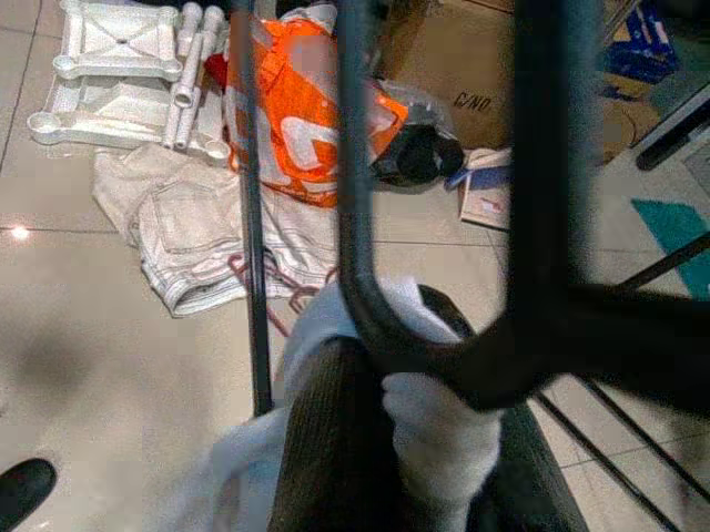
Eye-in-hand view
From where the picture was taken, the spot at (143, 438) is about 708 millimeters away.
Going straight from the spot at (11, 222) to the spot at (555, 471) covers 989 millimeters.
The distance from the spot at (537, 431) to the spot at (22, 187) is 1031 millimeters.
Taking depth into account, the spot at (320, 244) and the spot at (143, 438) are 479 millimeters apart.
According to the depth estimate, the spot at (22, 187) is 845 millimeters from the camera.
